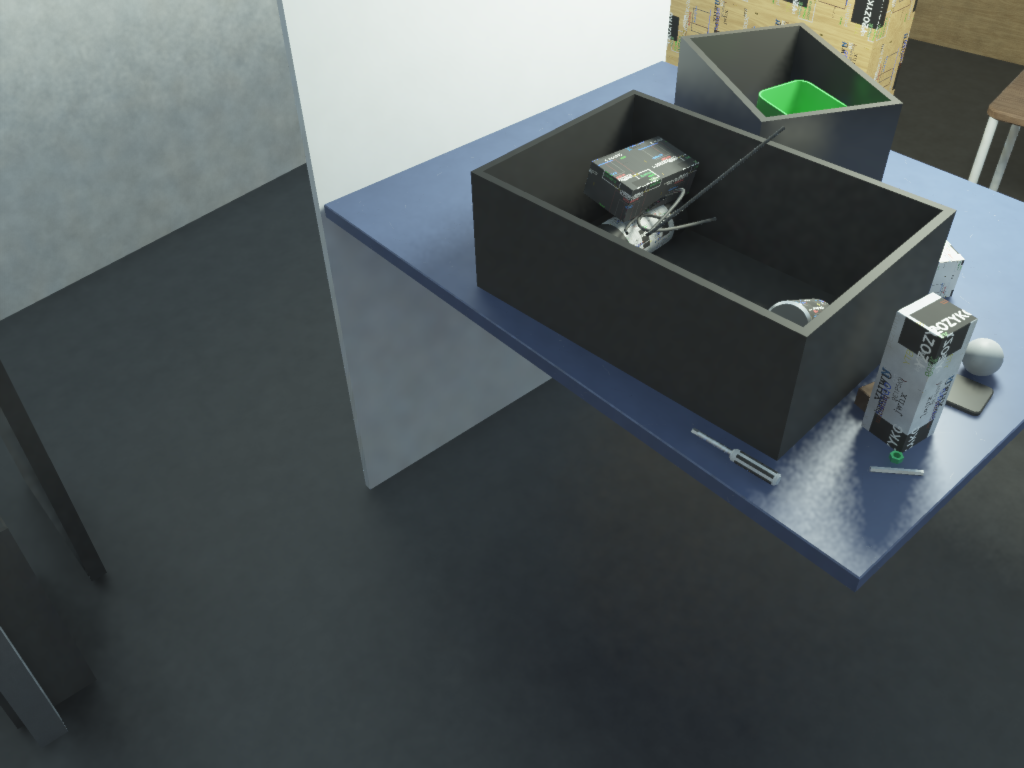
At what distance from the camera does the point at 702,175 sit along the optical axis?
64.96 inches

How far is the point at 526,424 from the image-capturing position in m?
2.537

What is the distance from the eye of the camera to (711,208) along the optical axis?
1.672 m

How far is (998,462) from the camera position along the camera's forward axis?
2397 mm

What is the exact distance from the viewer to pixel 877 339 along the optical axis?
1.378 meters

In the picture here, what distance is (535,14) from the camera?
1.956 m

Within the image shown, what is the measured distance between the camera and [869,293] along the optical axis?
1.252 metres

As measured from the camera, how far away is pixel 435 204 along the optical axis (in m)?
1.825

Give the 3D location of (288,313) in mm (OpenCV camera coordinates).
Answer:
(-694, -219, 2927)

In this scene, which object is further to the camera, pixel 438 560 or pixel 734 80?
pixel 438 560

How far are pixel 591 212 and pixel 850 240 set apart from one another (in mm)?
470

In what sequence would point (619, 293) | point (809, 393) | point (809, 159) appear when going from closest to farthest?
point (809, 393) < point (619, 293) < point (809, 159)

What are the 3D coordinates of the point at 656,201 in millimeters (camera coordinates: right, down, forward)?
(242, -306, 1581)

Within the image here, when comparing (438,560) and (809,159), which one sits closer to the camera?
(809,159)

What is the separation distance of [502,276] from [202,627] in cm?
111.0

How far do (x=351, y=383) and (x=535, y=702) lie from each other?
79.9 centimetres

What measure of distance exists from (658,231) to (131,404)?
5.630 ft
